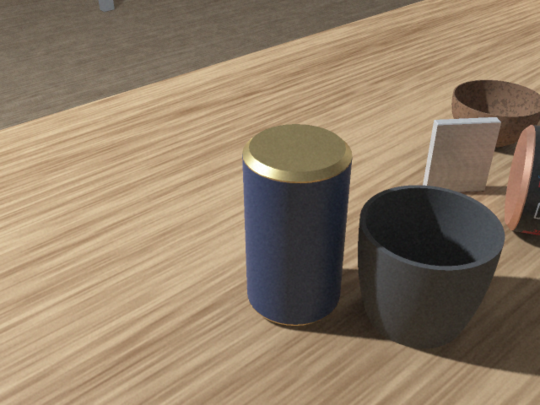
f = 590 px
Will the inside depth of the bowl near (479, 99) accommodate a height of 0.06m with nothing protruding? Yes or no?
no
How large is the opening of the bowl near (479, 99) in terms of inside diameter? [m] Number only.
0.09
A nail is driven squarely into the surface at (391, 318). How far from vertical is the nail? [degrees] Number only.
80
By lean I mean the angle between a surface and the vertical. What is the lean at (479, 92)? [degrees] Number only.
9
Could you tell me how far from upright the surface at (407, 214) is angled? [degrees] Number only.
3
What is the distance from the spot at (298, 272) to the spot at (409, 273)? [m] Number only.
0.07
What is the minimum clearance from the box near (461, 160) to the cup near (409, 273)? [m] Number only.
0.11
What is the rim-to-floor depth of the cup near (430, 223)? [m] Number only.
0.07
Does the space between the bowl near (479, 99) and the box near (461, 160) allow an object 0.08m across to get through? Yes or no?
no
